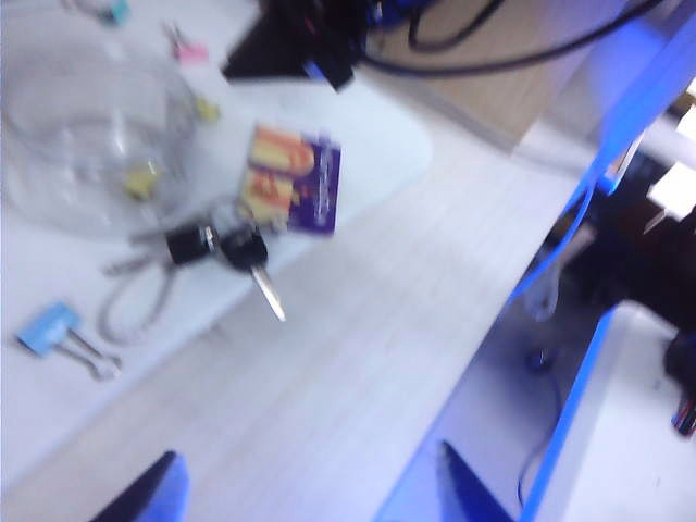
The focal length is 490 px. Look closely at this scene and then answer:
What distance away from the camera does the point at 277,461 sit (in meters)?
0.311

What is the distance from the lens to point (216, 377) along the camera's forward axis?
32.9 centimetres

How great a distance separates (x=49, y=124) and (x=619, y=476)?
0.471m

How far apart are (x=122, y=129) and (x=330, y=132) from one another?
0.159m

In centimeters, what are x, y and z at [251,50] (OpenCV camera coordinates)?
(-6.0, -12.0, 28.1)

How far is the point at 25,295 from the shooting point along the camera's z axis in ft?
0.863

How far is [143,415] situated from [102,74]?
0.252 metres

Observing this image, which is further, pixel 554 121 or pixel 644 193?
pixel 644 193

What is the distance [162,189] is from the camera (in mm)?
326

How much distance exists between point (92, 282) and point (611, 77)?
593 mm

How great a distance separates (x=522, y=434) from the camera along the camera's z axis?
48.07 inches

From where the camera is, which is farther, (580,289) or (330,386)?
(580,289)

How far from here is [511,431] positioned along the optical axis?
1.218 m

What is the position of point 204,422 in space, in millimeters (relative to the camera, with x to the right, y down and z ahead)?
(-95, 101, 311)

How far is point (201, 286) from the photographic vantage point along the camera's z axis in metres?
0.297

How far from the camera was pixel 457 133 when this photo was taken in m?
0.581

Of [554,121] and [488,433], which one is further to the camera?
[488,433]

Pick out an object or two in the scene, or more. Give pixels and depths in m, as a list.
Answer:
- boxed clip [138,183]: 0.311 m
